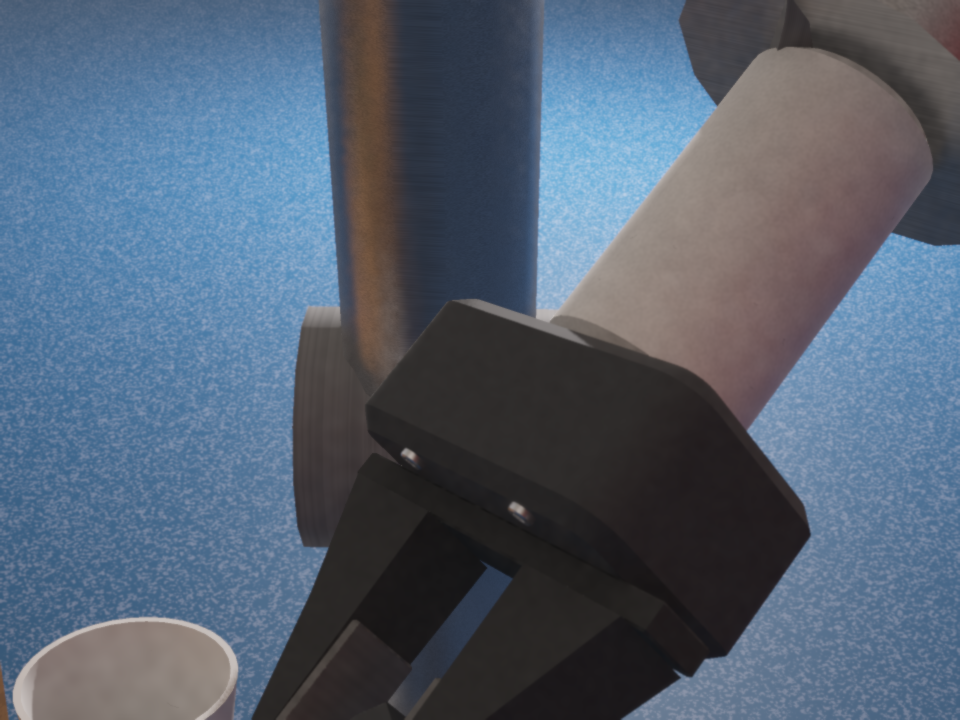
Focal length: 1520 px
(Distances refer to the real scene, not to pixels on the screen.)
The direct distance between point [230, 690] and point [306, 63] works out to 1.563 m.
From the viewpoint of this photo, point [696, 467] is 0.249 m away.
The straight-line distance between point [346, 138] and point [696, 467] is 0.326 m.
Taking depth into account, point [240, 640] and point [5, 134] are 1.090 m apart.
